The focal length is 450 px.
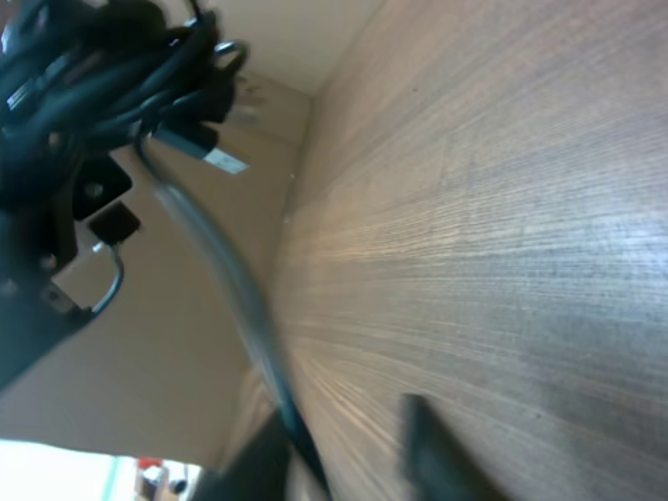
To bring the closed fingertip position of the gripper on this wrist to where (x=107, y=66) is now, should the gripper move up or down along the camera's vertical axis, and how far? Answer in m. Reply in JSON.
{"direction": "up", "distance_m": 0.095}

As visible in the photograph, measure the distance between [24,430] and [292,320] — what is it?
548 millimetres

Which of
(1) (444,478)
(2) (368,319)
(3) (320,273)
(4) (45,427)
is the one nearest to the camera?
(1) (444,478)

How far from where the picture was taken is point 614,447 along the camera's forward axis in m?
0.170

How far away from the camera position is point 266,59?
848mm

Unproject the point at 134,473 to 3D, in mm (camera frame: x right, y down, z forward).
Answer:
(-835, 938, 1925)

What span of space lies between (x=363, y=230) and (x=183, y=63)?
0.338m

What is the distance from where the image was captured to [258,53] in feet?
2.754

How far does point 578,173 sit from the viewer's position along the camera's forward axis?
0.222 meters

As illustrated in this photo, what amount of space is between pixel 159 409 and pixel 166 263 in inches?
10.70

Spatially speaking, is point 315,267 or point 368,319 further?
point 315,267

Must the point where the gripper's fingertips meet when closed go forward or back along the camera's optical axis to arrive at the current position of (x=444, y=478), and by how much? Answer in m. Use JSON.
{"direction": "back", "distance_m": 0.035}

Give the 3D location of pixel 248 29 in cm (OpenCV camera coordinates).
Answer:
(-14.6, -37.9, 78.0)

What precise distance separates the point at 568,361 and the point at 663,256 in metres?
0.061

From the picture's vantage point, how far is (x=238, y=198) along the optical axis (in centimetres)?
89.7

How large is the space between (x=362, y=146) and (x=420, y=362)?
32.1cm

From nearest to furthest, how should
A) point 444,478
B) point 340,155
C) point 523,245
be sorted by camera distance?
point 444,478 < point 523,245 < point 340,155

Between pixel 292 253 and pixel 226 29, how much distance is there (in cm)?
41.1

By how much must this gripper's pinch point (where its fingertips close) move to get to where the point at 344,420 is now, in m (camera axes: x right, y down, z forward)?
(0.005, 0.119, 0.312)

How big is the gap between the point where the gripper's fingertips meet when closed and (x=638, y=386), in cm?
13.5

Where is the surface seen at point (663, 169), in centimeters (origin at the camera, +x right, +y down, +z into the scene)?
(13.7, -3.4, 17.9)

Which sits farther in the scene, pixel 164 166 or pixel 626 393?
pixel 164 166

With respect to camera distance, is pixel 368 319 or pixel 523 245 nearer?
pixel 523 245

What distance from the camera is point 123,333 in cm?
84.0

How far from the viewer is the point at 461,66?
1.216 ft

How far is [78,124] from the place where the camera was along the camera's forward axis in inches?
6.13

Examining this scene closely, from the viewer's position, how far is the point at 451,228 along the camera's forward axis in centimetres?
32.1
